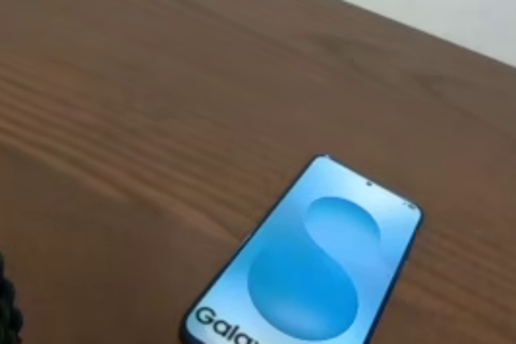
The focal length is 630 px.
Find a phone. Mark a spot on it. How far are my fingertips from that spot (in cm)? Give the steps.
Where the fingertips would meet: pixel (290, 306), depth: about 9.5 cm
Phone: pixel (281, 321), depth: about 28.1 cm
Forward = object depth - fingertip depth = 28.1 - 9.5 = 18.6 cm
Right of the fingertips: about -0.6 cm
Down from the fingertips: about 7.3 cm
Total distance = sqrt(forward^2 + right^2 + down^2) = sqrt(18.6^2 + (-0.6)^2 + 7.3^2) = 20.0 cm
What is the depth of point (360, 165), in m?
0.408
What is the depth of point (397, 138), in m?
0.447
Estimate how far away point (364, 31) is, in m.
0.575
